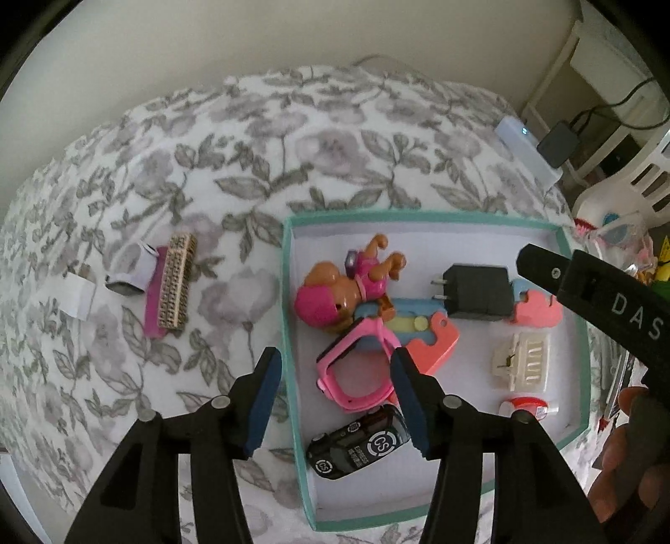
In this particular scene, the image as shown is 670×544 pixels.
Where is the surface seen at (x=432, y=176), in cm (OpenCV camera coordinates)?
(10.4, -11.7, 24.0)

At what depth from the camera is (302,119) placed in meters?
0.251

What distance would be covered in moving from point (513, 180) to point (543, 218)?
64 millimetres

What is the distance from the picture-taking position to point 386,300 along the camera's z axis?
17.2 cm

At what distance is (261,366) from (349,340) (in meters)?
0.066

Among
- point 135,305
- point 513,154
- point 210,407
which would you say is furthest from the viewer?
point 513,154

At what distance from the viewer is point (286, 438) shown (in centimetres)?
17.0

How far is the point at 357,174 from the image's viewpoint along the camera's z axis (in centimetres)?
23.1

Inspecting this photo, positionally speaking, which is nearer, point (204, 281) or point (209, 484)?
point (209, 484)

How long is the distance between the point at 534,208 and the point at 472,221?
0.467 ft

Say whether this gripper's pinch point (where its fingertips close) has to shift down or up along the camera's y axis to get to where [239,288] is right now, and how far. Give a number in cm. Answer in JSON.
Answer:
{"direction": "up", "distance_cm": 3.4}

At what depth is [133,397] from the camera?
0.545 ft

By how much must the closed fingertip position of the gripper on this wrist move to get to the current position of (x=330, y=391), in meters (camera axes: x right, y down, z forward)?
(-0.002, 0.036, 0.035)

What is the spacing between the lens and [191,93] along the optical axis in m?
0.272

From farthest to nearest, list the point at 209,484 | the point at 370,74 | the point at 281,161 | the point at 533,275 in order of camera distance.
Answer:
the point at 370,74 → the point at 281,161 → the point at 533,275 → the point at 209,484

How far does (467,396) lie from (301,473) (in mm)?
144

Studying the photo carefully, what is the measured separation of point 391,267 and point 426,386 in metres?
0.098

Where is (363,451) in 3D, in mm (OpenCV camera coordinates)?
(19, 106, 141)

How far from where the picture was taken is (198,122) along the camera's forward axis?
25.1 centimetres

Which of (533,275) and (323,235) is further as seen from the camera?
(323,235)

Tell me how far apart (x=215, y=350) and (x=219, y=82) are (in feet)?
1.295

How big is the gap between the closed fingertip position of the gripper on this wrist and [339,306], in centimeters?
3.7

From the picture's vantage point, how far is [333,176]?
8.98 inches

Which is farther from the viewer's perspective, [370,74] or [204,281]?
[370,74]

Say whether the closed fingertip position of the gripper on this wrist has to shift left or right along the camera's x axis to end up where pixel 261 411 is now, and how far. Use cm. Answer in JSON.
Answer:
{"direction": "left", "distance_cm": 2.6}

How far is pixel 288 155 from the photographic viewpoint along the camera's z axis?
235 mm

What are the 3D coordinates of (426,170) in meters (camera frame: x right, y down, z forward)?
(0.099, -0.124, 0.241)
